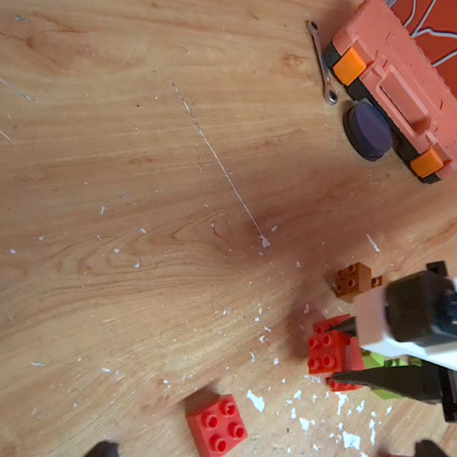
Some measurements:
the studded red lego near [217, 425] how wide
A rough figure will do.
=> 4 cm
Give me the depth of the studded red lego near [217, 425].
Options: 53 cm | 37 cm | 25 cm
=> 25 cm
